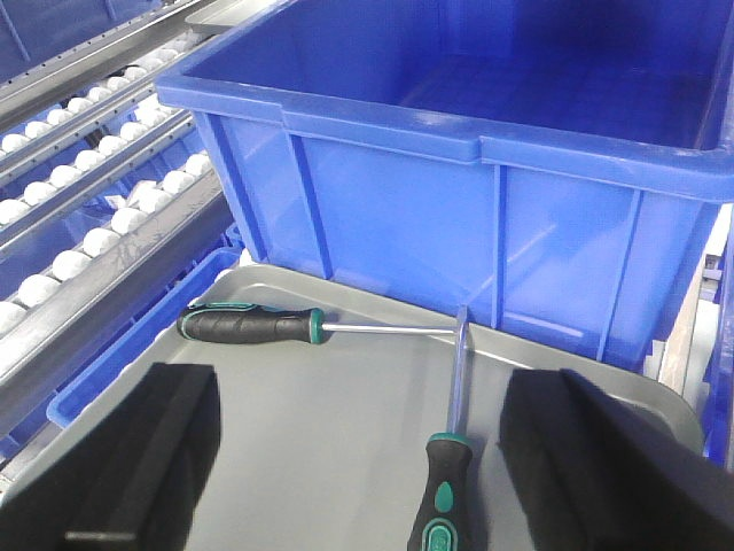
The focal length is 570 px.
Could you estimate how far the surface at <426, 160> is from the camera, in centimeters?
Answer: about 32 cm
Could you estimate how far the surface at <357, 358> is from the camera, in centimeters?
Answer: about 40 cm
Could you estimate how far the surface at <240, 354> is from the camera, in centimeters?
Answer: about 41 cm
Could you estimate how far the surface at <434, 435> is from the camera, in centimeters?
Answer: about 32 cm
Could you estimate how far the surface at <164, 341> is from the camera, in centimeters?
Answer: about 42 cm
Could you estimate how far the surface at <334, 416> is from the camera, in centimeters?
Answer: about 36 cm
